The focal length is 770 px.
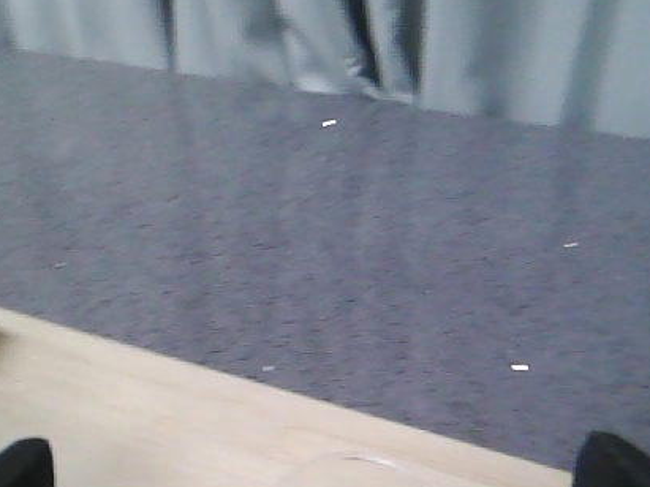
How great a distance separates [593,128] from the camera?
1.905 feet

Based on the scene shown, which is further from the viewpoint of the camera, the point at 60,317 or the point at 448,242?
the point at 448,242

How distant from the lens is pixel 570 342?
0.38 meters

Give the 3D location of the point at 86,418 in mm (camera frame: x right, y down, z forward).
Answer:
(-102, 75, 329)

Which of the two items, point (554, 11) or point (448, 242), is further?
point (554, 11)

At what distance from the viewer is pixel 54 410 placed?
33.4 centimetres

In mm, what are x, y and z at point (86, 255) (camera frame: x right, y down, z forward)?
(-143, 7, 465)

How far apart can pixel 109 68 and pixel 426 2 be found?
306 mm

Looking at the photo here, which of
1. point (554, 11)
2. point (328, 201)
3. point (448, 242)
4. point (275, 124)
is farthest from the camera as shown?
point (275, 124)

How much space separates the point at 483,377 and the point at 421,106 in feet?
1.00

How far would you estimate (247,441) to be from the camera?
31.3 cm

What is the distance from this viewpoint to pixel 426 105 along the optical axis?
0.61 m

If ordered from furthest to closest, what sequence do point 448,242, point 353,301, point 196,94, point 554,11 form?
point 196,94 > point 554,11 > point 448,242 > point 353,301

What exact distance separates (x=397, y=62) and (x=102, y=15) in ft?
0.92

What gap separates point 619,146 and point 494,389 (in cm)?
26.3

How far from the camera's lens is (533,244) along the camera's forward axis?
0.45 metres

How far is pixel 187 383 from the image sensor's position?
34.2 centimetres

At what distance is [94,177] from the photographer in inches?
21.45

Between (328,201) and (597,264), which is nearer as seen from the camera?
(597,264)

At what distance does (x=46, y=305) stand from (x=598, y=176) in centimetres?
35.1

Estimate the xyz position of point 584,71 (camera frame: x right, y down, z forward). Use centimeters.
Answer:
(18.8, -12.4, 57.0)

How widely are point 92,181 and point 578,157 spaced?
334mm

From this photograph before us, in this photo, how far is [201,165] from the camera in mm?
553
